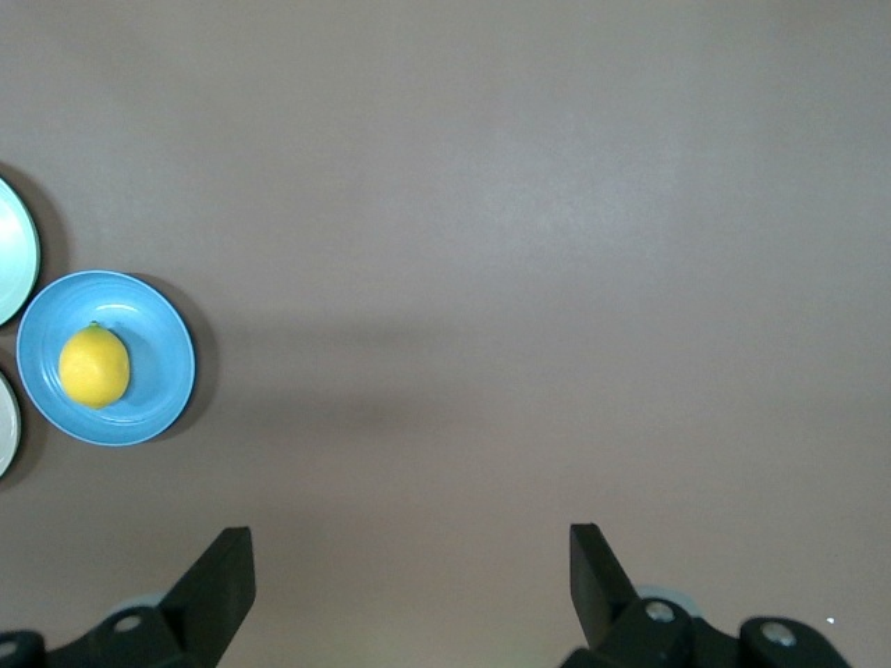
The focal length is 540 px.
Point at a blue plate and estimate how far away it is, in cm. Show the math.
Location: (125, 305)
Endpoints: (18, 358), (194, 358)
Span in the image = 194 - 18 = 176 px
Actual span: about 19.9 cm
Distance = focal length * actual span / span in the image = 540 * 19.9 / 176 = 61.1 cm
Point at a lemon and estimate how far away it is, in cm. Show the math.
Location: (93, 361)
Endpoints: (67, 341), (121, 395)
Span in the image = sqrt((121 - 67)^2 + (395 - 341)^2) = 76 px
Actual span: about 7.6 cm
Distance = focal length * actual span / span in the image = 540 * 7.6 / 76 = 54.0 cm
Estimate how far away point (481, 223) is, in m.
0.584
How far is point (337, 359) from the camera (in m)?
0.612
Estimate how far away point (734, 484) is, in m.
0.623
